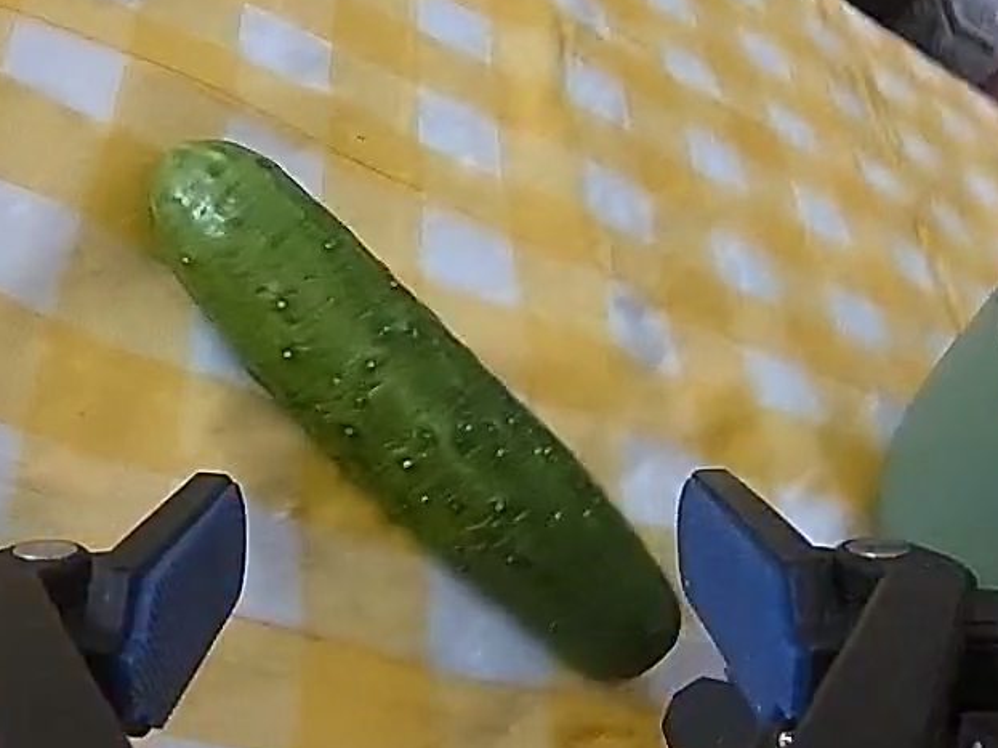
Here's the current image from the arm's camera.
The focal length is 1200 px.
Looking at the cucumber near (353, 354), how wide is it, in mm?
Approximately 37mm
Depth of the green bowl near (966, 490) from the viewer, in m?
Approximately 0.307m
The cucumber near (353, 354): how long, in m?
Approximately 0.157m
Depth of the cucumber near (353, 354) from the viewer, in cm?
Approximately 24.4cm
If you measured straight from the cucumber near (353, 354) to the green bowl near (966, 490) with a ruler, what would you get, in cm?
Approximately 18.1cm
